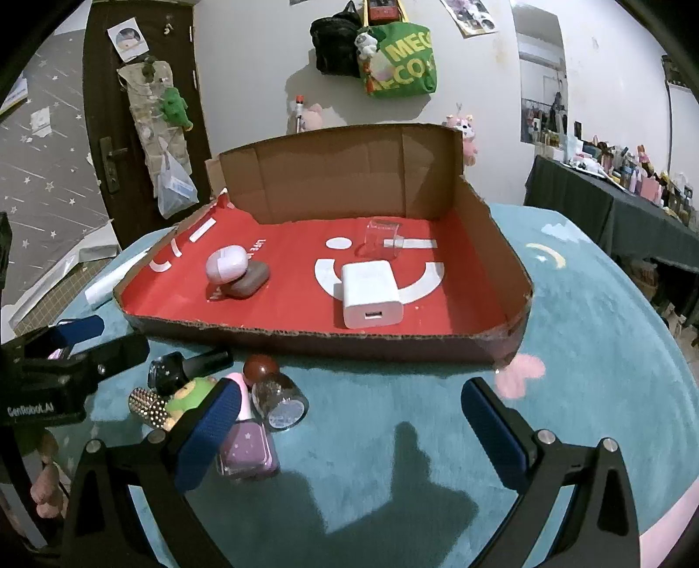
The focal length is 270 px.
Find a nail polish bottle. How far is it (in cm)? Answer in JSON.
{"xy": [246, 452], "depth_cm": 12.3}
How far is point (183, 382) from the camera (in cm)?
17.1
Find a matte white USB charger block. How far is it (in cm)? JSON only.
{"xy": [370, 289], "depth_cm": 20.8}
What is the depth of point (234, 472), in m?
0.114
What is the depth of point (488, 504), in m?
0.099
